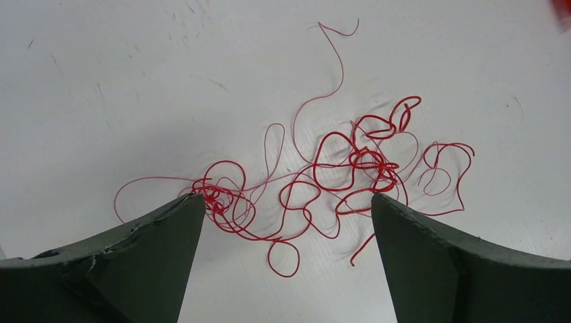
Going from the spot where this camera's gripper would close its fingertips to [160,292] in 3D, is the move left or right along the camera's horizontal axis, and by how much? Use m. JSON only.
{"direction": "left", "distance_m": 0.044}

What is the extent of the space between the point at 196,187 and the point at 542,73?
1.526 ft

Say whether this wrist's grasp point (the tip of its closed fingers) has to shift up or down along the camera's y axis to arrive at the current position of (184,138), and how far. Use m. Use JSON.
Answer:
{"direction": "up", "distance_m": 0.046}

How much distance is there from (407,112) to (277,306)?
0.274m

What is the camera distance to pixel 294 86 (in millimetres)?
329

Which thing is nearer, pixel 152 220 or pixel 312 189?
pixel 152 220

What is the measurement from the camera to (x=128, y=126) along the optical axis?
30.0 centimetres

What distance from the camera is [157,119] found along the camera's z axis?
30.5cm

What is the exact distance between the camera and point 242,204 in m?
0.321

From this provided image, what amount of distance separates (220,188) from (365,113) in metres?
0.187

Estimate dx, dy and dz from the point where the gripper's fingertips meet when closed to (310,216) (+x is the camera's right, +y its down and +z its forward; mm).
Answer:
(25, 41, 183)

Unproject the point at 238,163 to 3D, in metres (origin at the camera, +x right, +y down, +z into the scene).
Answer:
(-0.056, -0.001, 0.320)

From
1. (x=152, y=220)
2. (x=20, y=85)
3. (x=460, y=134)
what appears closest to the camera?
(x=152, y=220)

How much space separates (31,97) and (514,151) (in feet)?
1.834

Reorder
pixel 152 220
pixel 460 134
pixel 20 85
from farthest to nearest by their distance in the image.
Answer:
pixel 460 134, pixel 20 85, pixel 152 220

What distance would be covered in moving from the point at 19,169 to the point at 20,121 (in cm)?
4.8

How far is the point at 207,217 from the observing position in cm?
31.5

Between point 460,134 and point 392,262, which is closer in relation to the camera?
point 392,262

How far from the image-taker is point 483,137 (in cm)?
37.0

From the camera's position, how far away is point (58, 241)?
29.1 cm

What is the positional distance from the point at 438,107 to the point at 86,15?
0.403 metres

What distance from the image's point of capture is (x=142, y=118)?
0.303m

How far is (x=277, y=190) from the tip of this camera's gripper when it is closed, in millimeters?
178

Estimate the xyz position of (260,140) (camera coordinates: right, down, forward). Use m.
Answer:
(-0.032, -0.025, 0.323)

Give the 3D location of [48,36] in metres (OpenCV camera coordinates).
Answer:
(-0.241, -0.127, 0.287)

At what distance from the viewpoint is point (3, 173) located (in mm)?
282

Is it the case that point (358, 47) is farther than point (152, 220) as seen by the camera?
Yes
